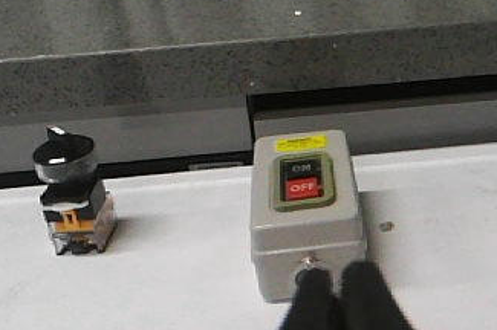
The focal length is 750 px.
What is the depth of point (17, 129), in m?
0.52
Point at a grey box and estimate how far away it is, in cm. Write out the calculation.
Pixel: (305, 210)
Endpoints: (251, 222), (361, 209)
Apparent size = sqrt((361 - 251)**2 + (222 - 209)**2) = 111 px
True size ~ 5.7 cm
Distance = focal length * true size / apparent size = 750 * 5.7 / 111 = 38.5 cm
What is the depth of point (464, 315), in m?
0.39
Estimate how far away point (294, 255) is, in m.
0.39
